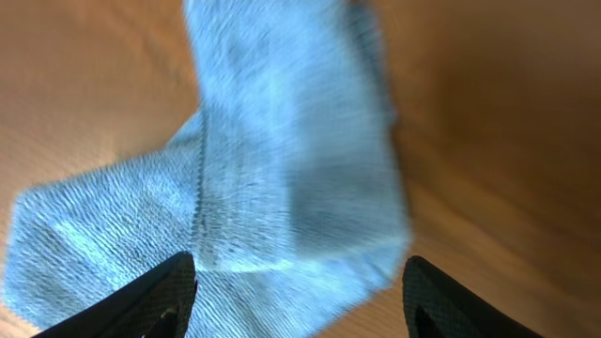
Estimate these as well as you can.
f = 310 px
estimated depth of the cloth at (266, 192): 192 millimeters
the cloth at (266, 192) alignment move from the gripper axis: Left by 20 millimeters and down by 23 millimeters
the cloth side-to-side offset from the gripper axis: Left by 20 millimeters
